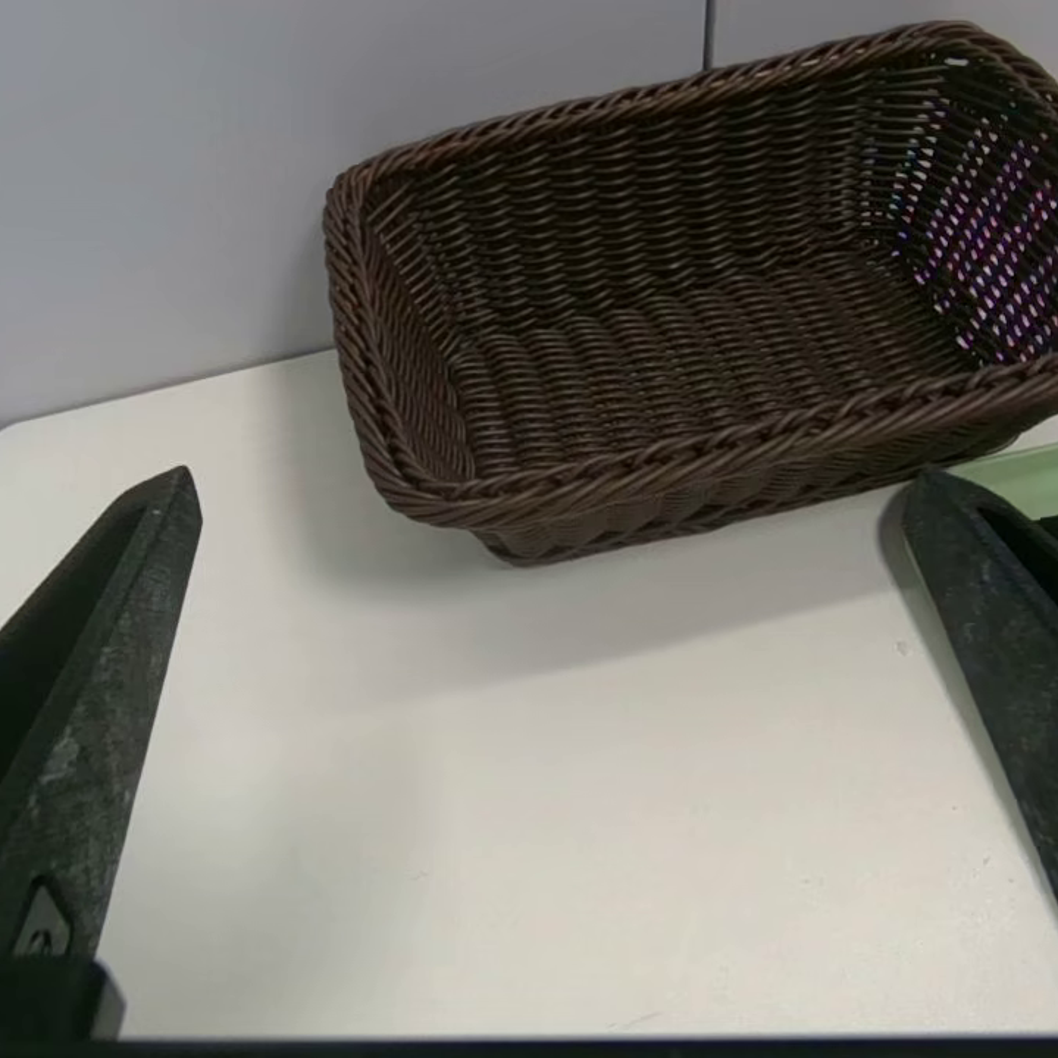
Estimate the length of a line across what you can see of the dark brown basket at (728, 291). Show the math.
Physical size ~ 19.0 cm
Edge pixels: (722, 69), (819, 499)
Size in pixels = sqrt((819 - 722)**2 + (499 - 69)**2) = 441 px
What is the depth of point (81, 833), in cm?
8.2
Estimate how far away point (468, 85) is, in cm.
40.1
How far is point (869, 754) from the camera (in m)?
0.34
